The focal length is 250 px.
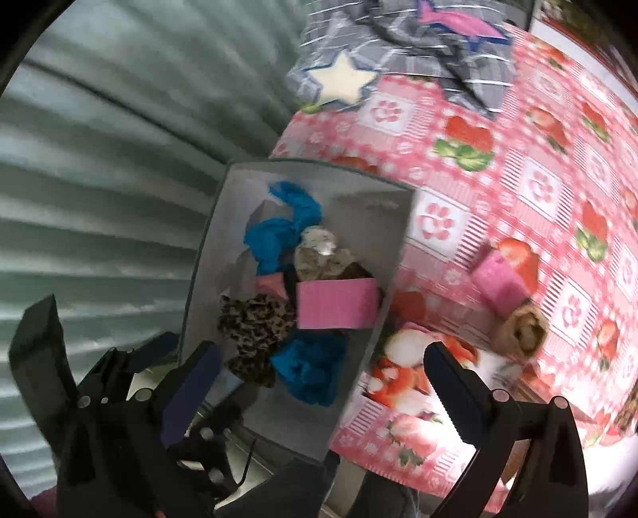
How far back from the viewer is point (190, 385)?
79mm

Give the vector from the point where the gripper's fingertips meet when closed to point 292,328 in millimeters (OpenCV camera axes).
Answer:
(-32, 29, 151)

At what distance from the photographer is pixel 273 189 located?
0.289 metres

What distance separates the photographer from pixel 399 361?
0.692ft

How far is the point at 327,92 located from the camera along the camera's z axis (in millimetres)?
304

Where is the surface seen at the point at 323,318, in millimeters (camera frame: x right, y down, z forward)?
(4, 40, 210)

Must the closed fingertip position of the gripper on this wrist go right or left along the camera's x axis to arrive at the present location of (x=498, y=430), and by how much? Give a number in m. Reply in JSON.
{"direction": "right", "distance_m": 0.055}

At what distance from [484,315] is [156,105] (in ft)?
2.439

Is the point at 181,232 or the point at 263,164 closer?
the point at 263,164

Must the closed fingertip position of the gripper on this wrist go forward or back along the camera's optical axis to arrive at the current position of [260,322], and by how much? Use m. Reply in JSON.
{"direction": "forward", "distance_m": 0.142}

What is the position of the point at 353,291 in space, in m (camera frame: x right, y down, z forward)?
(0.030, 0.017, 0.212)

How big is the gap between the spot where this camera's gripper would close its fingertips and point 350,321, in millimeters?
82

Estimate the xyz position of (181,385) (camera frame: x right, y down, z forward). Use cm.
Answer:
(-5.0, 4.1, 7.2)

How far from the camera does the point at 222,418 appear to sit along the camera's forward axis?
0.762 ft

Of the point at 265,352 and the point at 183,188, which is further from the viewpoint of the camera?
the point at 183,188

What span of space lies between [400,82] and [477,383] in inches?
16.29

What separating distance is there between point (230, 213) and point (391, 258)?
19.7 cm

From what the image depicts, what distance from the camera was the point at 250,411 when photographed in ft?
0.910

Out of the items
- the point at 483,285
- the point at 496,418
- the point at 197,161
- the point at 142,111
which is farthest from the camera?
the point at 197,161

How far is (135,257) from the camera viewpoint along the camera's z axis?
23.07 inches

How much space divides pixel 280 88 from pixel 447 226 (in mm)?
729

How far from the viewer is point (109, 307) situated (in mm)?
562

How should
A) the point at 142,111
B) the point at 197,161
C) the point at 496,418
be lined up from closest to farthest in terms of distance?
the point at 496,418 → the point at 142,111 → the point at 197,161

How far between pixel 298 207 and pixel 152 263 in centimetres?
63.1

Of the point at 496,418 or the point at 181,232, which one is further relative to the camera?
the point at 181,232

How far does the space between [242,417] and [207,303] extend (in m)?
0.158

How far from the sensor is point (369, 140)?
0.986ft
